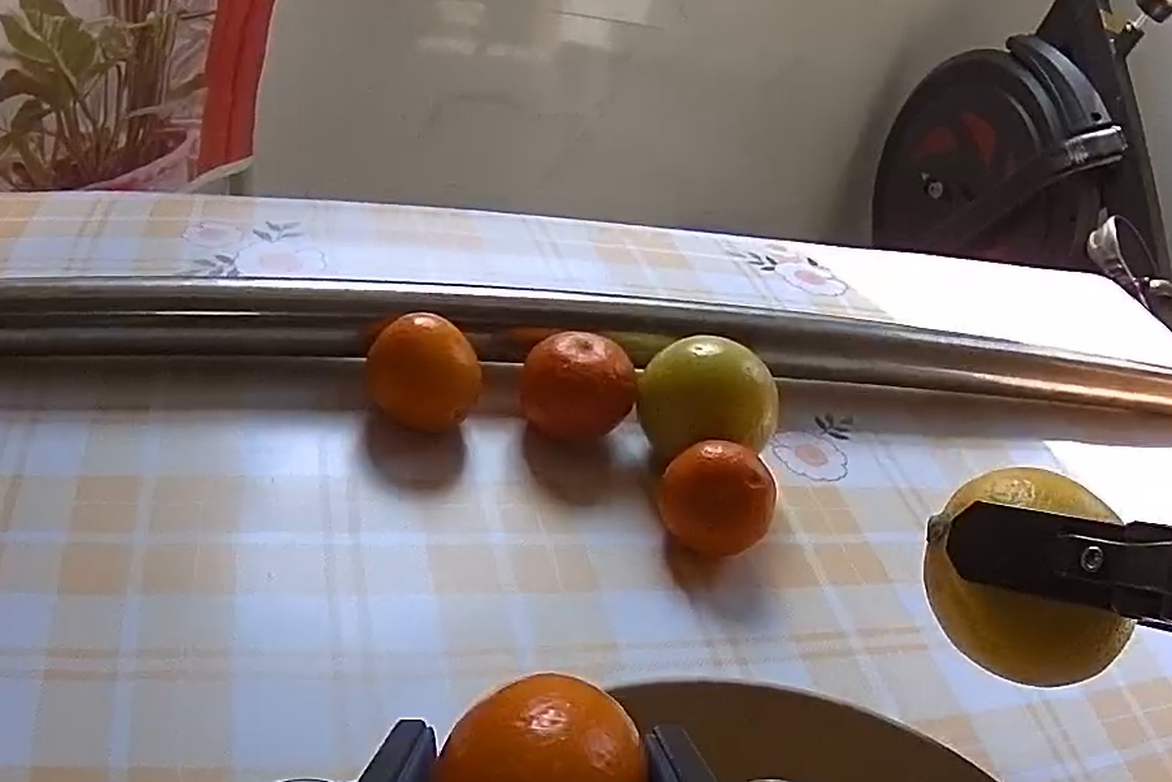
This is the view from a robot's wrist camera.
Of the two, the exercise bike at pixel (1017, 154) and the yellow-green fruit at pixel (706, 389), the one nearest the camera is the yellow-green fruit.
In reality, the smaller orange at pixel (714, 500) is 1.4 inches wide.
The z-distance from the camera to the smaller orange at pixel (714, 500) is 11.6 inches.
